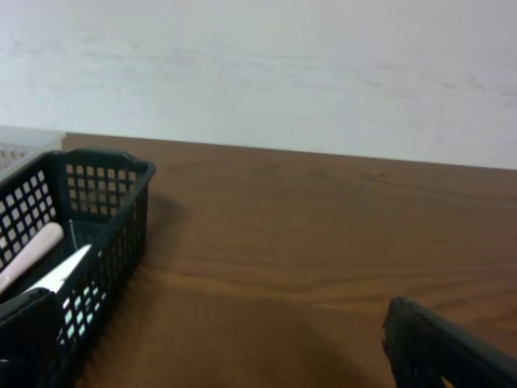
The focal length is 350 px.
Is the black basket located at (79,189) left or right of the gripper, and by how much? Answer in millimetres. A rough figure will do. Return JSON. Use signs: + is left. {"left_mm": 156}
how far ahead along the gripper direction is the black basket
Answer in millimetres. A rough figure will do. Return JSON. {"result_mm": 278}
